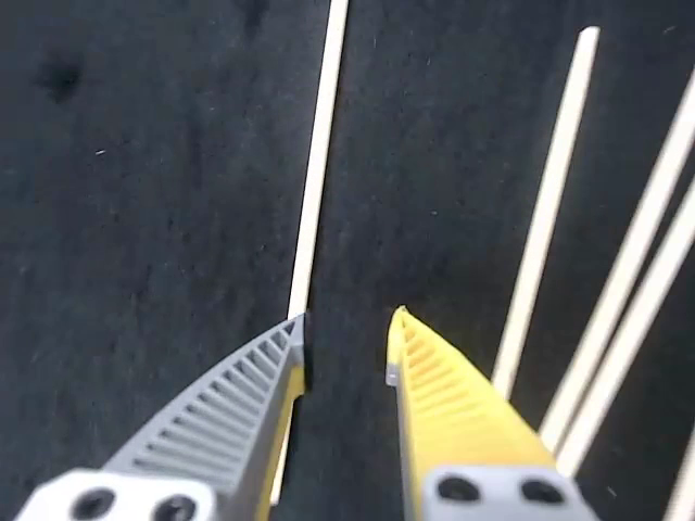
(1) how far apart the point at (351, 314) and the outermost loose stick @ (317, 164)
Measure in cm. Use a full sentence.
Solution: The real-world distance between the point at (351, 314) and the outermost loose stick @ (317, 164) is approximately 5.1 centimeters.
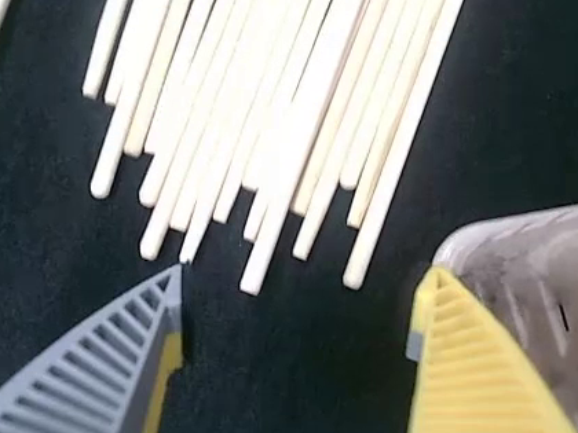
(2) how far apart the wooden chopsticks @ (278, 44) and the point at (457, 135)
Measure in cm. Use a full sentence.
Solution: The real-world distance between the wooden chopsticks @ (278, 44) and the point at (457, 135) is approximately 6.2 centimeters.
